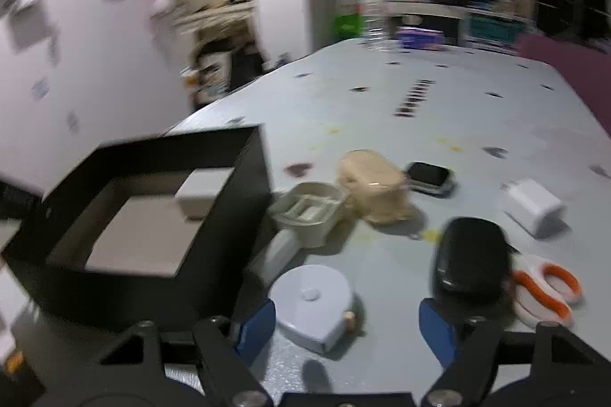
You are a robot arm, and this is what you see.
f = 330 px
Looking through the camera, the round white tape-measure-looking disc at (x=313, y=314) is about 185mm away.
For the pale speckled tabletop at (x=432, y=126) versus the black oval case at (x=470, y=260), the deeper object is the pale speckled tabletop.
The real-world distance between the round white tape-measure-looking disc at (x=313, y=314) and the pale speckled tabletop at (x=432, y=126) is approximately 325mm.
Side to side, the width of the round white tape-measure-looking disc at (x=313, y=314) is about 50mm.
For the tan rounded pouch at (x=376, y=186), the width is 46mm.
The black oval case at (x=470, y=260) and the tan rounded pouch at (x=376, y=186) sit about 89mm from each other.
